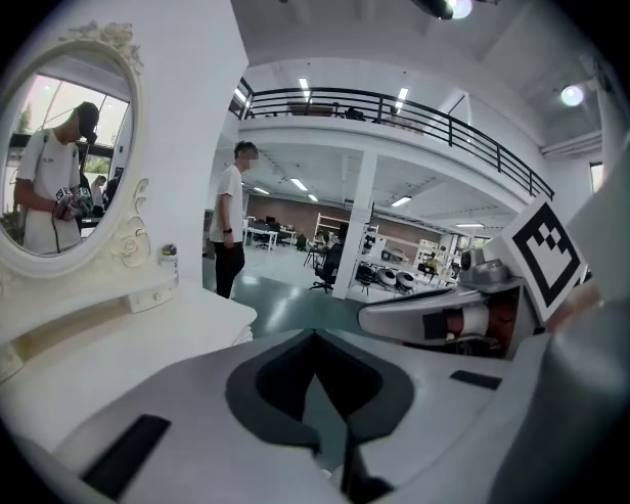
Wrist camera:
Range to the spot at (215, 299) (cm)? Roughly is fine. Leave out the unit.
51

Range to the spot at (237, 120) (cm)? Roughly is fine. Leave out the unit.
217

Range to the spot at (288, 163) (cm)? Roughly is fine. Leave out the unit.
370

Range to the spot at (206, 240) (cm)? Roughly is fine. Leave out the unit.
349

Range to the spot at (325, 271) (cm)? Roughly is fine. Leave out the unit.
300

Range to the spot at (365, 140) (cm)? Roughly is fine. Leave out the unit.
201

